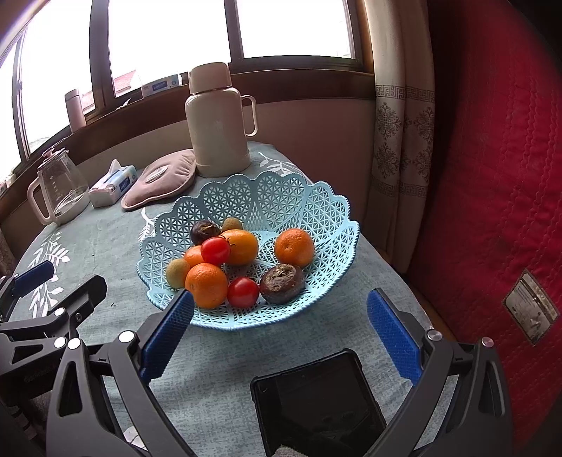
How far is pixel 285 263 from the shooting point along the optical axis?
0.682 ft

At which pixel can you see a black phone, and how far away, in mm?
[316, 401], 105 mm

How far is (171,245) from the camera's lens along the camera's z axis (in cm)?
22.6

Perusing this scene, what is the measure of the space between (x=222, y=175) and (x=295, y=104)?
425 mm

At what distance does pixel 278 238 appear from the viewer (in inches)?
8.51

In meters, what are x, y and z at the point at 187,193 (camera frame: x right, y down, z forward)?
(-0.170, -0.069, 0.375)

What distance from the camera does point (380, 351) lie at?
13.5 cm

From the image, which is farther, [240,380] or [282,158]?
[282,158]

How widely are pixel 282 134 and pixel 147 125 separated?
463mm

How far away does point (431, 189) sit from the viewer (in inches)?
29.85

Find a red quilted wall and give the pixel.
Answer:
(492, 175)

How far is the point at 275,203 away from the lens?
283mm

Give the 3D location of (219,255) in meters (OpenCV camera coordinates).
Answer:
(-0.053, 0.022, 0.187)

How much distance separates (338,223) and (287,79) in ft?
2.05

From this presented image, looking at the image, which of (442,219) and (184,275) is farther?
(442,219)

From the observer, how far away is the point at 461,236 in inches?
25.54

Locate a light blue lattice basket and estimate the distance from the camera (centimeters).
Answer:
(316, 211), 25.0 centimeters

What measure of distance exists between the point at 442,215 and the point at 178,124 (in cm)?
106.4

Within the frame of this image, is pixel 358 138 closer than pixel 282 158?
No

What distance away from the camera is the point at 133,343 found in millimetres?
61
